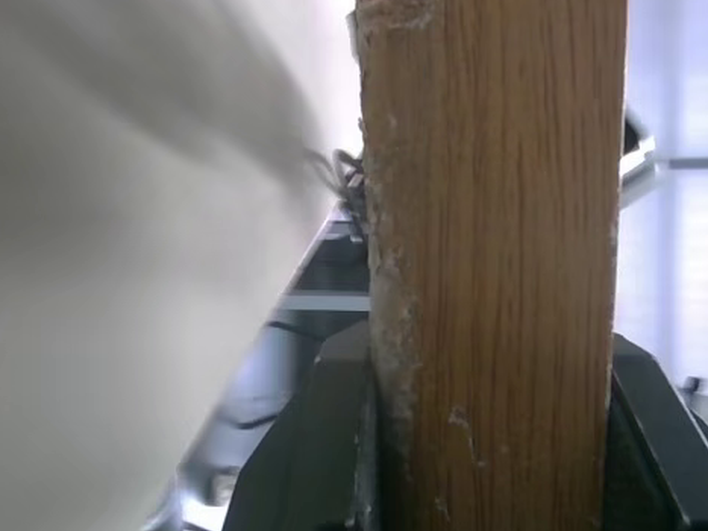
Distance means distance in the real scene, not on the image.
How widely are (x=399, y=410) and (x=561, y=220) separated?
27 mm

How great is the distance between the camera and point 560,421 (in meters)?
0.063

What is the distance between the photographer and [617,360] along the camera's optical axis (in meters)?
0.071

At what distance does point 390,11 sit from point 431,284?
0.029 m

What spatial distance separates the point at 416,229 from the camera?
64 millimetres

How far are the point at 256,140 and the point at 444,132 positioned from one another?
7.62 inches

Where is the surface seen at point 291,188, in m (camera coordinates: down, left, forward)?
(-0.036, 0.029, 0.291)

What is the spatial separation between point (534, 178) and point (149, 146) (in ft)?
0.452

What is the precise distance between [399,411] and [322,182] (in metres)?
0.279

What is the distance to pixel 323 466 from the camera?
5.8cm

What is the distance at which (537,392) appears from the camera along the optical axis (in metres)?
0.063

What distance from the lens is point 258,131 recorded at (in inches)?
9.72

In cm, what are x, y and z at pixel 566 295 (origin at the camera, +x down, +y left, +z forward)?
(0.3, -2.2, 6.1)

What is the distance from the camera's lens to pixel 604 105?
6.1 cm

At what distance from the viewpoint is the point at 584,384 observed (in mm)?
63

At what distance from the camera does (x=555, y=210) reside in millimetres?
62

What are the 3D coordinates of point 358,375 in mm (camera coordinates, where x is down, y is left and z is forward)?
(13, -1, 72)

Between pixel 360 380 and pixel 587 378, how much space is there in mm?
26
